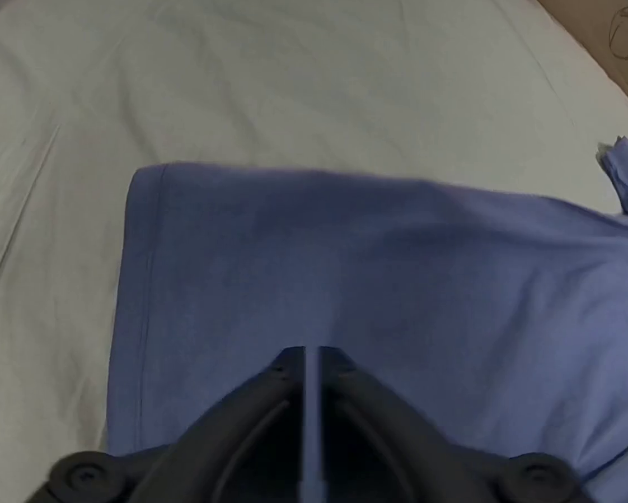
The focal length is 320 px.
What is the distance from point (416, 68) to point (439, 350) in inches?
9.61

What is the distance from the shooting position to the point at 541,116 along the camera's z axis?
0.864 feet

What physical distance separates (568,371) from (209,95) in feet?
1.034

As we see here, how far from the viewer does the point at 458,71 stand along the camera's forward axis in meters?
0.264

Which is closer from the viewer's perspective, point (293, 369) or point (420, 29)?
point (293, 369)

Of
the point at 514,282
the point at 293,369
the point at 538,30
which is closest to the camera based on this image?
the point at 293,369

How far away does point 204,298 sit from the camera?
0.148m

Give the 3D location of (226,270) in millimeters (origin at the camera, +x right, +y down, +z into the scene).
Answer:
(-43, 10, 155)

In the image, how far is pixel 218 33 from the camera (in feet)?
0.775

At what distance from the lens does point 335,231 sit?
6.52 inches

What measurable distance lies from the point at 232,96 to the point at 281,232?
0.379 ft

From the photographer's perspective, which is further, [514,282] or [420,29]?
[420,29]

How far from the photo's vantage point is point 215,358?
138 mm

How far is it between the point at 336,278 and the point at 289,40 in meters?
0.222

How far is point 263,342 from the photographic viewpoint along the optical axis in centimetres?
14.4

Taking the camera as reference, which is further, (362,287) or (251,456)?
(362,287)

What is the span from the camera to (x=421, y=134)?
0.215 metres

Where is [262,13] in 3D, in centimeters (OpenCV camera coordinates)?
(-5.4, -24.0, 26.0)

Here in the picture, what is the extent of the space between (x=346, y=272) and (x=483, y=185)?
12.9 centimetres

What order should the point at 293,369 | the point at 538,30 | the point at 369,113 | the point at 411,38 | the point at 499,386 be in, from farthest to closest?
1. the point at 538,30
2. the point at 411,38
3. the point at 369,113
4. the point at 499,386
5. the point at 293,369

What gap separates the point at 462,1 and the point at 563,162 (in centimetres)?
35.2

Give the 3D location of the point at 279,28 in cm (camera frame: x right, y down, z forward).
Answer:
(-3.4, -21.0, 25.0)

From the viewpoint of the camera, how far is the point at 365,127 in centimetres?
20.9
